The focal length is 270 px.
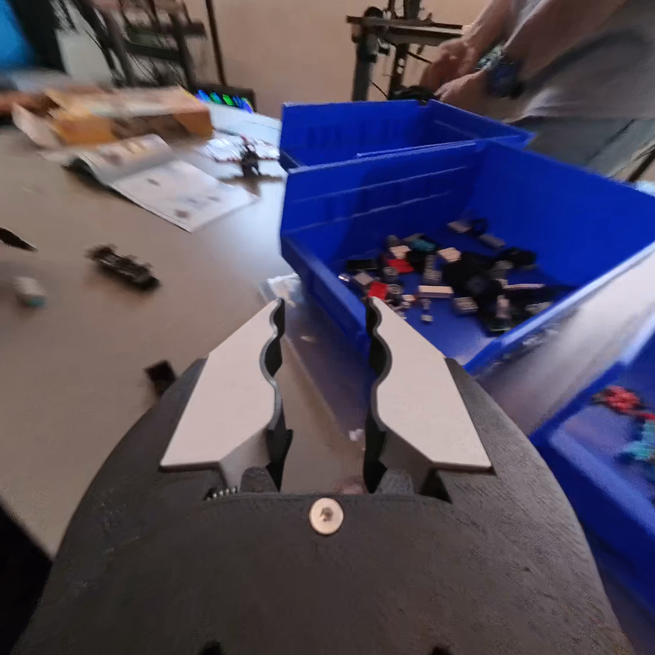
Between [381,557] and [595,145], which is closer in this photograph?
[381,557]

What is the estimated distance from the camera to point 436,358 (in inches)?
3.76

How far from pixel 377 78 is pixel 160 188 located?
2.57m

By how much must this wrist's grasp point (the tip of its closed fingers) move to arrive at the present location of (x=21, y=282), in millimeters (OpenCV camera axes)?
(-284, -27, 104)

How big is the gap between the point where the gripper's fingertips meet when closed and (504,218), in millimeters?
325

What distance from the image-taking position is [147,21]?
6.800 feet

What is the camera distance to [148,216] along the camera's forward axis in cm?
36.6

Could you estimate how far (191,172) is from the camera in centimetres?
45.3

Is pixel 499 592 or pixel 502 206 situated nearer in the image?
pixel 499 592

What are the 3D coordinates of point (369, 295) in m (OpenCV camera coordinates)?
(0.042, -0.032, 0.275)

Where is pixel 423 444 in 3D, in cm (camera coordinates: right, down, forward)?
(2.4, 2.9, 6.8)

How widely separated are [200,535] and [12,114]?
1423 millimetres

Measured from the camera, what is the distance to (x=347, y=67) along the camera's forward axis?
2242mm

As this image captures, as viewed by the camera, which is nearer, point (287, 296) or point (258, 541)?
point (258, 541)

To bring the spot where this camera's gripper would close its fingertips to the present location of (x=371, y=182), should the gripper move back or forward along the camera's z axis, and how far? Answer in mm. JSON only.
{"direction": "forward", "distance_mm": 127}

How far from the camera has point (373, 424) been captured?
74 millimetres

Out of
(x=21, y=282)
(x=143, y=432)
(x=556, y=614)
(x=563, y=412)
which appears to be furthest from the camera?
(x=21, y=282)

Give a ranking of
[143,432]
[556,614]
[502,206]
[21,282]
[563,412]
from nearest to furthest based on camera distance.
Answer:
[556,614] → [143,432] → [563,412] → [21,282] → [502,206]

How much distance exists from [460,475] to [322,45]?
3166 millimetres

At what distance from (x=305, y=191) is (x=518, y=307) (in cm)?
23.6

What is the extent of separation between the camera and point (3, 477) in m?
0.16

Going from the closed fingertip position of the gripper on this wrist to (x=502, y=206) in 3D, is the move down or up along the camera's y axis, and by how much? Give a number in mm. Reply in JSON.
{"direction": "up", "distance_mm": 138}

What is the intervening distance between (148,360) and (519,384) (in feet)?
0.86

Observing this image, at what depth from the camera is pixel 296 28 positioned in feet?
7.31

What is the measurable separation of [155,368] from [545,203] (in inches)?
16.70

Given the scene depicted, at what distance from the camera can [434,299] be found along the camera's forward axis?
0.943 feet

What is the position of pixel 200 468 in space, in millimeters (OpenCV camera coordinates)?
(-28, 32, 62)
